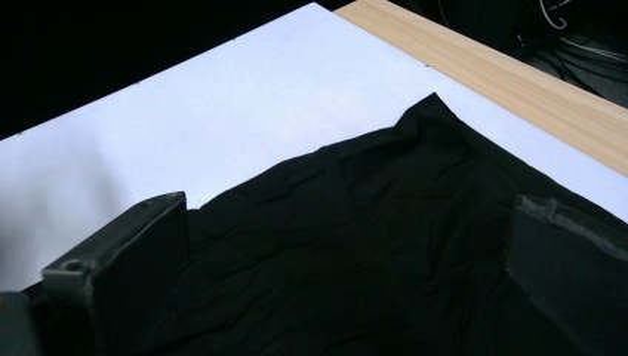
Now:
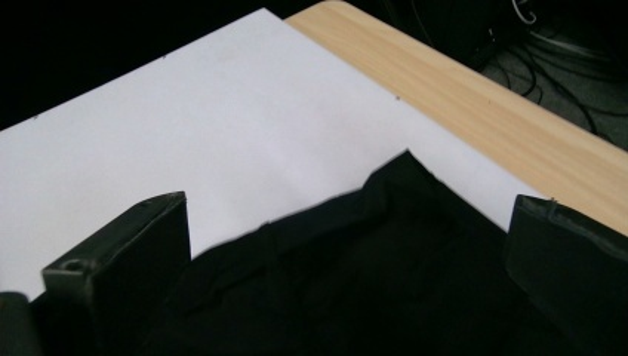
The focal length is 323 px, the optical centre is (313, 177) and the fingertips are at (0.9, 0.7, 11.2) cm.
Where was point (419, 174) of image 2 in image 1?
[444, 108]
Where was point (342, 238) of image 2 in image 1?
[383, 154]
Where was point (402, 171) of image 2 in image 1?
[430, 107]
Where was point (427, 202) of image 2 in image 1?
[450, 129]
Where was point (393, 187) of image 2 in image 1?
[423, 118]
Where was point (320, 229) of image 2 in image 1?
[366, 145]
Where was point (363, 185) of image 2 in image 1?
[398, 120]
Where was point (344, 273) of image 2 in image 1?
[384, 179]
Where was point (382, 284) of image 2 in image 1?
[414, 186]
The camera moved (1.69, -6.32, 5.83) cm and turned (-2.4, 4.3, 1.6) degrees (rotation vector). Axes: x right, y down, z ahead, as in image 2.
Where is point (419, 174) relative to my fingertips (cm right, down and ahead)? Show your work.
Same point in image 1: (444, 108)
Lens distortion: small
Without the rotation = (444, 108) rotated by (2.4, -4.3, -1.6) degrees = (416, 93)
Disparity in y = 93 - 174 = -81 px
Pixels from centre = 93 - 177 = -84 px
Depth = (focal length * move down - pixels from centre * move ahead) / disparity = (323 * (-6.32) - (-84) * 5.83) / (-81) = (-2041.36 - (-489.72)) / (-81) = -1551.64 / (-81) = 19.2 cm
Right of the camera = (x - centre x) * depth / focal length = (419 - 313) * 19.2 / 323 = 6.3 cm
Down from the camera = (y - centre y) * depth / focal length = (174 - 177) * 19.2 / 323 = -0.2 cm
From the fingertips = (right, down, depth) - fingertips = (6.3, -0.2, 19.2) - (0.9, 0.7, 11.2) = (5.4, -0.9, 8.0) cm
If I closed now, would that point be between the fingertips? no
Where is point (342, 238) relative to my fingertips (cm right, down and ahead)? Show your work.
Same point in image 1: (383, 154)
Lens distortion: small
Without the rotation = (383, 154) rotated by (2.4, -4.3, -1.6) degrees = (357, 139)
Disparity in y = 139 - 238 = -99 px
Pixels from centre = 139 - 177 = -38 px
Depth = (focal length * move down - pixels from centre * move ahead) / disparity = (323 * (-6.32) - (-38) * 5.83) / (-99) = (-2041.36 - (-221.54)) / (-99) = -1819.82 / (-99) = 18.4 cm
Right of the camera = (x - centre x) * depth / focal length = (342 - 313) * 18.4 / 323 = 1.7 cm
Down from the camera = (y - centre y) * depth / focal length = (238 - 177) * 18.4 / 323 = 3.5 cm
From the fingertips = (right, down, depth) - fingertips = (1.7, 3.5, 18.4) - (0.9, 0.7, 11.2) = (0.8, 2.8, 7.2) cm
If I closed now, would that point be between the fingertips? no
